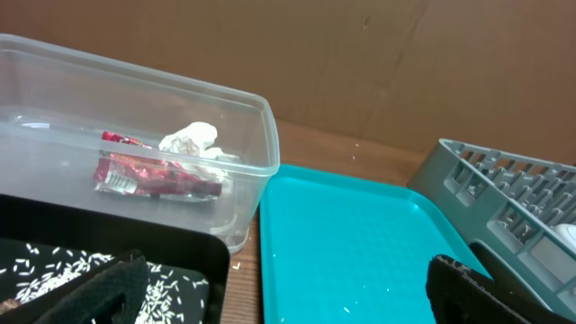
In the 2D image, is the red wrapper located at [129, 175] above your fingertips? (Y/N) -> Y.
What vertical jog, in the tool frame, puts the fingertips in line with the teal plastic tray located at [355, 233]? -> The TCP, moving up or down in the gripper's own frame to center on the teal plastic tray located at [355, 233], needs to go 18.0 centimeters down.
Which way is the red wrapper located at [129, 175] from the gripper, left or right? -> I'm going with left.
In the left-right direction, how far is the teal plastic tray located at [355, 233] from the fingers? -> 8.7 centimeters to the right to line up with the teal plastic tray.
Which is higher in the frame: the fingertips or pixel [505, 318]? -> In the frame, the fingertips appear higher than pixel [505, 318].
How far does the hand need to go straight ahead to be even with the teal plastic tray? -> 23.4 centimeters.
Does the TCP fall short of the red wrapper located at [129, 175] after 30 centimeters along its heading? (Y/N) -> N.
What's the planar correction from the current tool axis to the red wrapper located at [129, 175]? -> To center the red wrapper located at [129, 175] on the tool axis, the gripper moves 12.8 centimeters to the left and 3.9 centimeters down.
